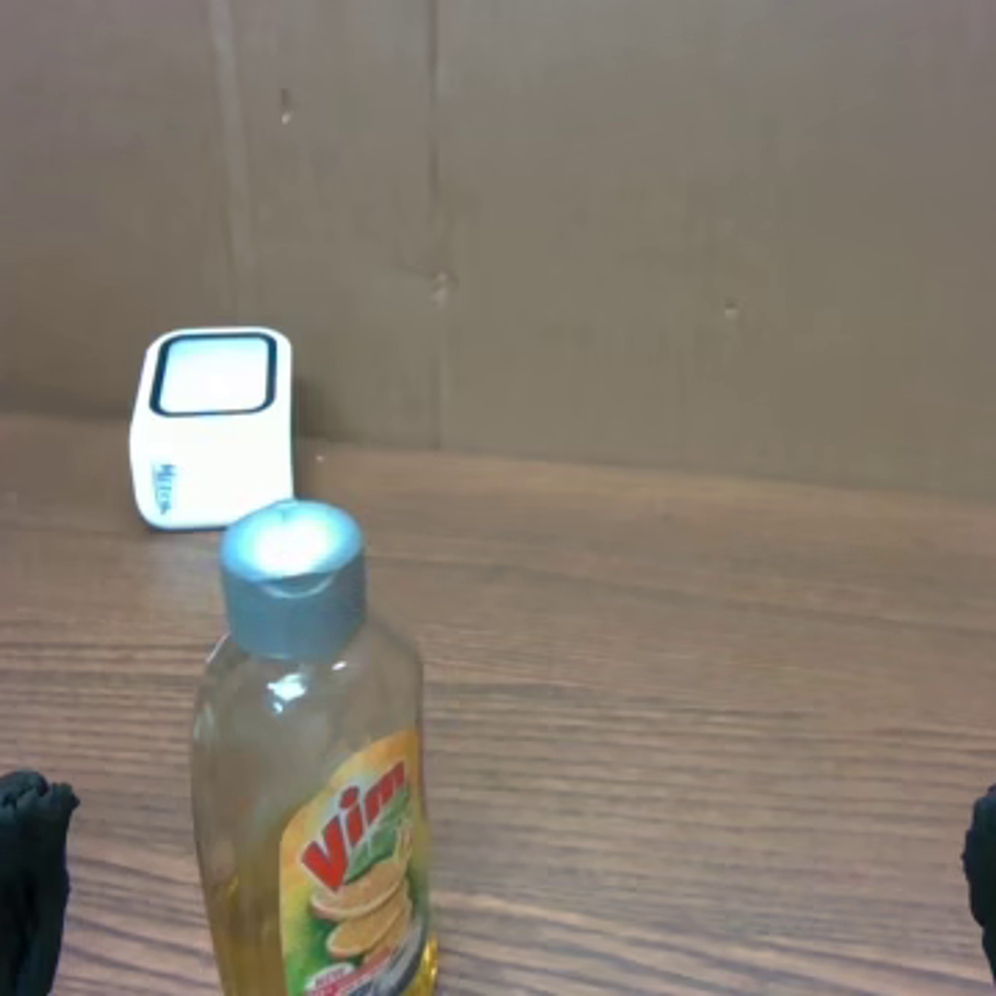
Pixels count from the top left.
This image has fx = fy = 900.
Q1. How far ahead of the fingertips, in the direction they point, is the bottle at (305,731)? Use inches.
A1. About 3.4 inches.

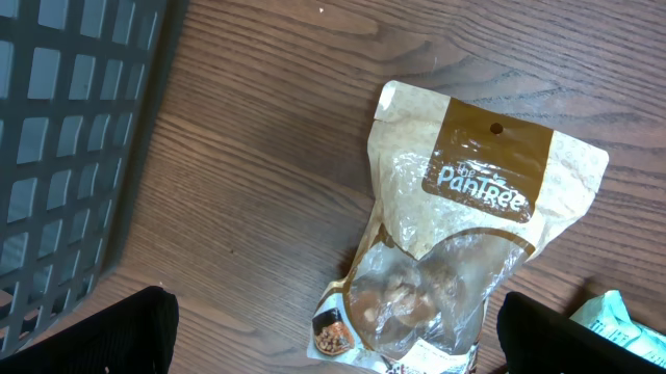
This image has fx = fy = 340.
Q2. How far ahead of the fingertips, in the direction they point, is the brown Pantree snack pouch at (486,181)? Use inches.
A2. About 4.8 inches.

